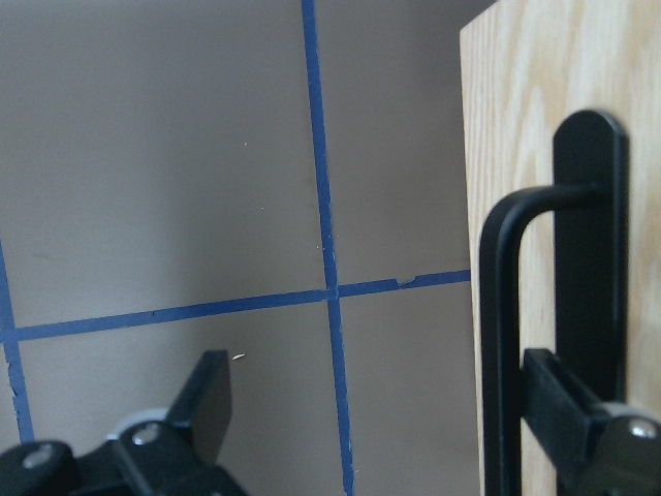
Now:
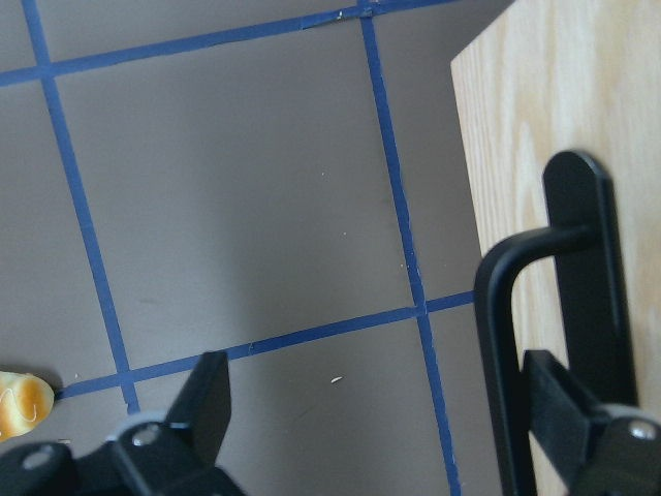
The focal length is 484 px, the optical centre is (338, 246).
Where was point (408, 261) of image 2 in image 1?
[324, 244]
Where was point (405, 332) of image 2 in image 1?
[314, 314]
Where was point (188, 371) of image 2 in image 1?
[80, 334]
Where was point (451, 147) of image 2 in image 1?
[379, 134]
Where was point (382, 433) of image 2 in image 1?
[281, 414]
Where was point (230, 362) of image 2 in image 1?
[129, 329]
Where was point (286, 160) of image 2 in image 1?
[208, 125]
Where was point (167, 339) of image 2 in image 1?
[61, 299]
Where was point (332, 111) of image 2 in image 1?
[261, 80]
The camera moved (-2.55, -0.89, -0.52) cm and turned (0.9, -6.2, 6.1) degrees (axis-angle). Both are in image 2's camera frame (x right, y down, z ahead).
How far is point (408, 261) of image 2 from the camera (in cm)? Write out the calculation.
Match in image 1: (324, 244)
Lens distortion: small
Without the rotation = (324, 244) rotated by (-0.9, 6.2, -6.1) degrees = (377, 250)
Disparity in x = 377 - 408 = -31 px
Pixels from centre = 377 - 338 = 39 px
Depth = (focal length * move right - pixels from centre * move ahead) / disparity = (484 * (-2.55) - 39 * (-0.52)) / (-31) = (-1234.2 - (-20.28)) / (-31) = -1213.92 / (-31) = 39.2 cm
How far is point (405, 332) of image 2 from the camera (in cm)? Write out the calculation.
Match in image 1: (314, 314)
Lens distortion: small
Without the rotation = (314, 314) rotated by (-0.9, 6.2, -6.1) degrees = (374, 321)
Disparity in x = 374 - 405 = -31 px
Pixels from centre = 374 - 338 = 36 px
Depth = (focal length * move right - pixels from centre * move ahead) / disparity = (484 * (-2.55) - 36 * (-0.52)) / (-31) = (-1234.2 - (-18.72)) / (-31) = -1215.48 / (-31) = 39.2 cm
